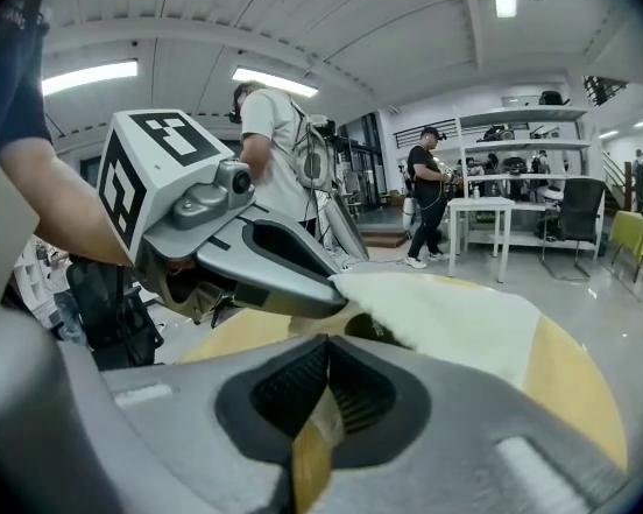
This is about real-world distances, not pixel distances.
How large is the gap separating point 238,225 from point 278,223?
0.036 m

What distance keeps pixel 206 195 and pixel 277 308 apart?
0.284 ft

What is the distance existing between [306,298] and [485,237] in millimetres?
3045

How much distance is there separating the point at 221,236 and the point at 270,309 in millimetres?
58

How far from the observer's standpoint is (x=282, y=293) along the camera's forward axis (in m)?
0.108

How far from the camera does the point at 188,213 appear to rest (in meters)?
0.085

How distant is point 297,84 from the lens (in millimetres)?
1702

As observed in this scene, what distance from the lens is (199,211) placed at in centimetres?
9.1

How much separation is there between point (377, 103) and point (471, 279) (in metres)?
3.528

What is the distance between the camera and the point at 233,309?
173.7 cm

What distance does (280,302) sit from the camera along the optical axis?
0.111 metres

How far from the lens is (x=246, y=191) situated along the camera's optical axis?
0.425ft

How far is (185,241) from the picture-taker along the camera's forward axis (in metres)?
0.088

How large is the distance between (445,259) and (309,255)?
2.555 m

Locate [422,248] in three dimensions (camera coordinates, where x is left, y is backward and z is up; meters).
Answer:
(-1.614, -2.585, 0.120)

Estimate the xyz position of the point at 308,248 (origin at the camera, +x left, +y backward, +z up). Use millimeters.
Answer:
(11, -146, 7)

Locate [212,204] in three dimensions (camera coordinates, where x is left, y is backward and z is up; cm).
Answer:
(6.9, -9.9, 3.3)

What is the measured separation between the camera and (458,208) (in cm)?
135.2
